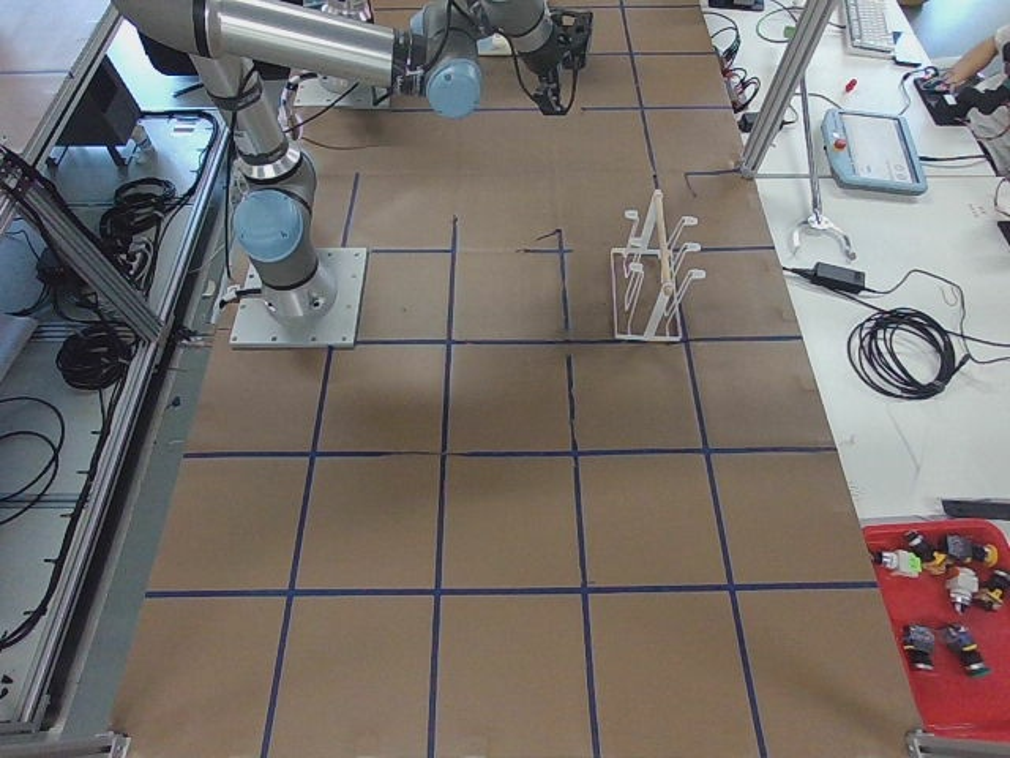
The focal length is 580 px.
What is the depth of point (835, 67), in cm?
174.7
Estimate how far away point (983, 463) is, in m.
1.12
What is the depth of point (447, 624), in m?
0.92
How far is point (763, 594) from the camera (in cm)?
93.4
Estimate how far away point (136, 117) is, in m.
2.36
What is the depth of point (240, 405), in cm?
111.5
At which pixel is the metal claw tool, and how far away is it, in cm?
(816, 221), 140.8 cm
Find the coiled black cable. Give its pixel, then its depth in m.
(900, 352), 1.230 m
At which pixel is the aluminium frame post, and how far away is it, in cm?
(808, 30), 110.1 cm
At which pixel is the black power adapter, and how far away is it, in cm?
(829, 273), 132.9 cm
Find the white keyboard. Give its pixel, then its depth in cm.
(884, 32), 177.0 cm
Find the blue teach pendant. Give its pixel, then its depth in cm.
(867, 150), 151.8 cm
